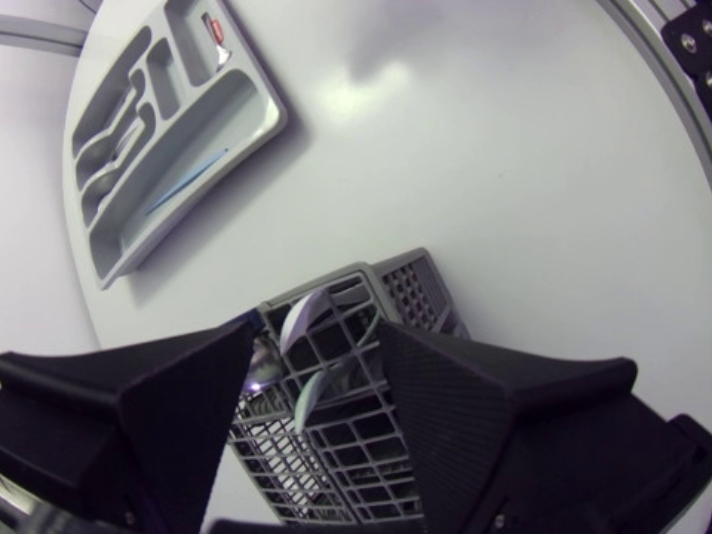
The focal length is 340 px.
1. What is the direct line distance between point <321, 193> and the cutlery basket @ <344, 433> in millimeters?
188 millimeters or so.
2. How far into the scene is the pale utensil @ <304, 318>, counting from the camera in millimeters?
Close to 127 millimeters.
3. Estimate how far from the lens the cutlery basket @ <344, 433> is. In millimeters, please.
Estimated at 156 millimeters.
4. If I drew a straight line from point <183, 184> to the pale utensil @ <304, 318>, how long would it be in millimeters?
roughly 291 millimeters
5. Range to point <321, 193> in millimeters?
Roughly 272 millimeters.
6. What's the distance between point <481, 175> and point <313, 91> in millimeters?
Approximately 157 millimeters.
